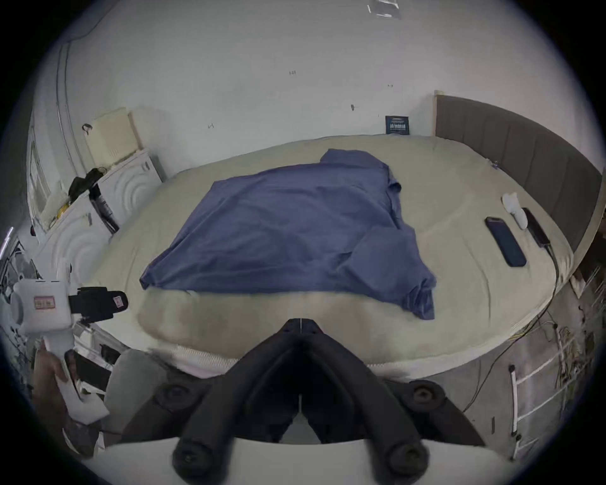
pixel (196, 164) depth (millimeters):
1204
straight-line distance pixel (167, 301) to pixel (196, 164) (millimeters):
1331
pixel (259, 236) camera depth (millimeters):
356
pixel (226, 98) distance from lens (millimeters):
874
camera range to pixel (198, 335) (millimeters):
227
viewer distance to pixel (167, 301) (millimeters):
281
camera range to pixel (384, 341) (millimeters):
191
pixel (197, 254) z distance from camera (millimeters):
346
